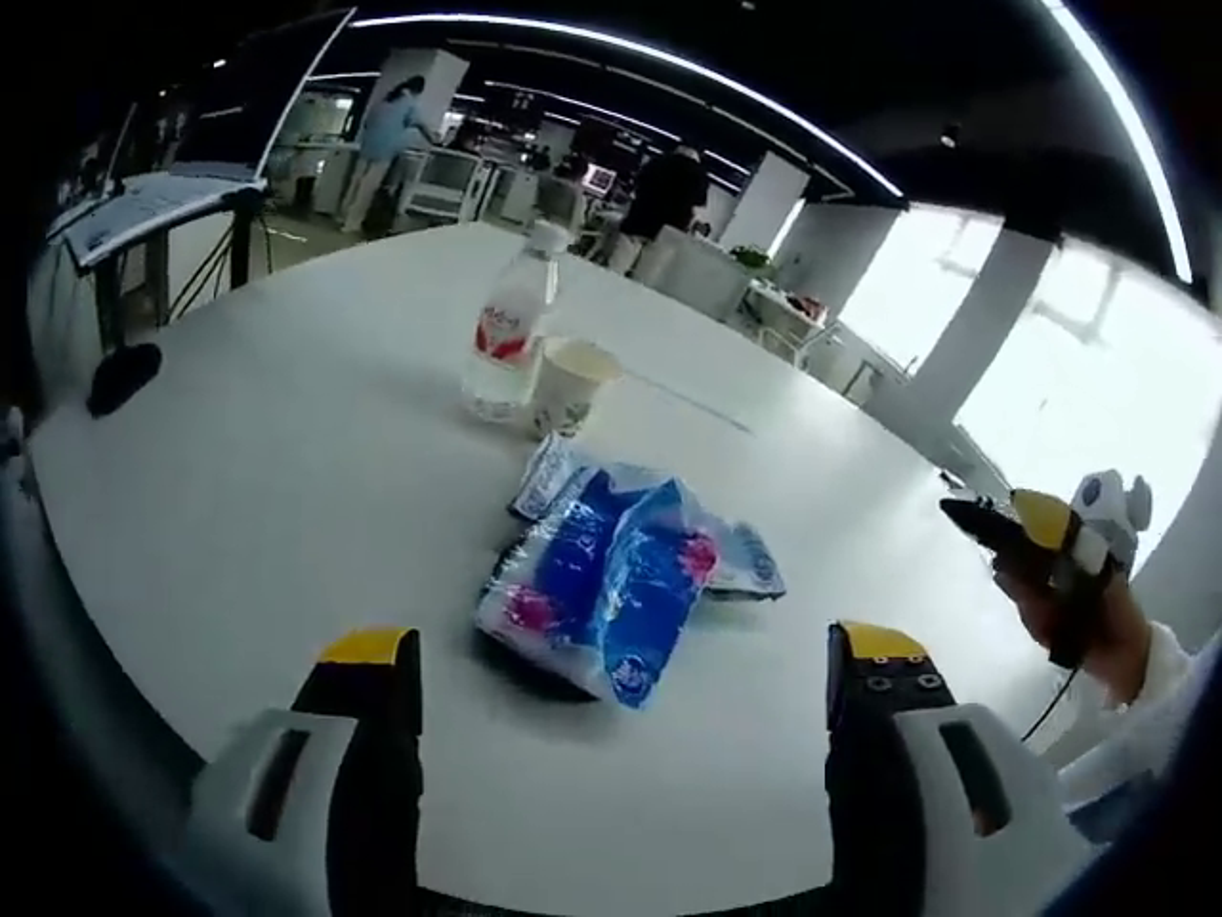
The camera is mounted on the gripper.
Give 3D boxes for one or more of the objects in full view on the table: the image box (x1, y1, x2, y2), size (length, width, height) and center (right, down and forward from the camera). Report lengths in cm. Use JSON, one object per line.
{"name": "blue tissue pack", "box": [477, 466, 718, 709], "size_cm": [13.1, 11.0, 6.9], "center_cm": [-0.3, 7.4, 22.7]}

